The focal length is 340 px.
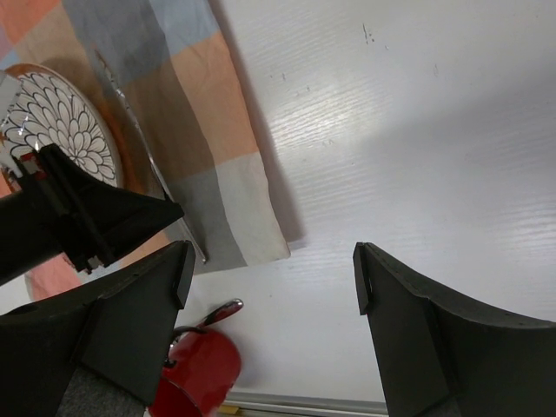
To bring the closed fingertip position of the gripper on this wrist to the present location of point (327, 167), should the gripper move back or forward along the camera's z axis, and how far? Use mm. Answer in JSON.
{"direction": "forward", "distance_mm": 137}

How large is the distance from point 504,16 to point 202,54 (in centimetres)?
21.8

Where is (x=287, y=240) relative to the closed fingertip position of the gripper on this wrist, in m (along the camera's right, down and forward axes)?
(0.007, 0.014, 0.178)

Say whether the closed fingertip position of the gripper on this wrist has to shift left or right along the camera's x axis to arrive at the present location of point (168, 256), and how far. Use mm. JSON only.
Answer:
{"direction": "left", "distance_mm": 38}

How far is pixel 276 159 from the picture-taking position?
11.88 inches

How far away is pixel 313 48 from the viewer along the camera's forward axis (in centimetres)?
25.7

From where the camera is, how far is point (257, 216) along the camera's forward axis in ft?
1.00

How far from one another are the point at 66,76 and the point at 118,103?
7.6 centimetres

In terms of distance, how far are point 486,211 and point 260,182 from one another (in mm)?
178

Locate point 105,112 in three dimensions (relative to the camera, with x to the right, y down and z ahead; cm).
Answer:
(-18.7, -9.7, 35.1)

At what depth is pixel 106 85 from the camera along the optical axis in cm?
34.1

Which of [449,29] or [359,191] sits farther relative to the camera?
[359,191]

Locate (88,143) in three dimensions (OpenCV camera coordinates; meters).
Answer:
(-0.221, -0.070, 0.378)

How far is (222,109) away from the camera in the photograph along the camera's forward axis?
0.29 metres

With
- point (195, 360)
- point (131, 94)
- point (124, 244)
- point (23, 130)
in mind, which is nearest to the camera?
point (124, 244)

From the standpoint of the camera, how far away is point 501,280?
26.1cm

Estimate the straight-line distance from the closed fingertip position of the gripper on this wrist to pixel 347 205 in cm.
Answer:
15.4

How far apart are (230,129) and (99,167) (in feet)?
0.61

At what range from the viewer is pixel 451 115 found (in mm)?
236

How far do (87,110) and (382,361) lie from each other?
1.237ft

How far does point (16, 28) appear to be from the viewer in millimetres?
367

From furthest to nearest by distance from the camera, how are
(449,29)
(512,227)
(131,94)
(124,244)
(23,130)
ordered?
(23,130)
(131,94)
(124,244)
(512,227)
(449,29)

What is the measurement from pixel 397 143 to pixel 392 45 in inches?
2.71

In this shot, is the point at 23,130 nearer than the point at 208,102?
No

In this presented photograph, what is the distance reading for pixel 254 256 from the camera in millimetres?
321

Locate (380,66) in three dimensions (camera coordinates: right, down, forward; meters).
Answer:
(0.068, -0.100, 0.243)

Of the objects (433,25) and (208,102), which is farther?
(208,102)
